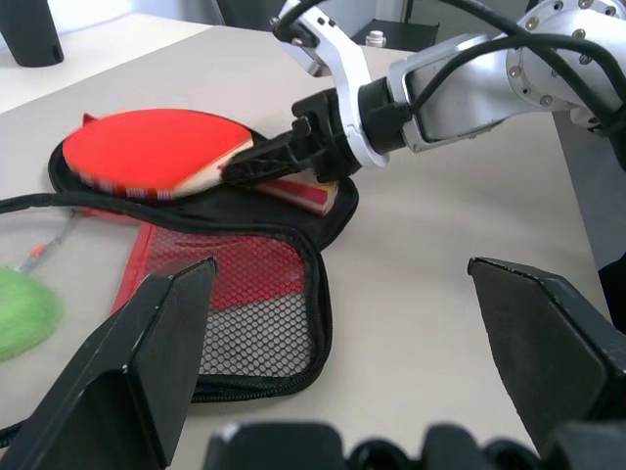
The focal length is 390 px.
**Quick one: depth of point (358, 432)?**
18cm

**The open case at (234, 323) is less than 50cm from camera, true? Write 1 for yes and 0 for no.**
1

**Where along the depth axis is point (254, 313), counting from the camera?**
22cm

